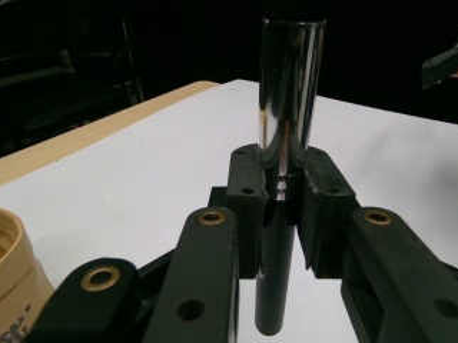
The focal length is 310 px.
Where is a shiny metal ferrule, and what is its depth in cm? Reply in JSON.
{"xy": [292, 39], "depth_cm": 7.3}
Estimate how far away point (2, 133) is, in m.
1.127
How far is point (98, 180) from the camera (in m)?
0.336
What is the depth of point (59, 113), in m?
1.032
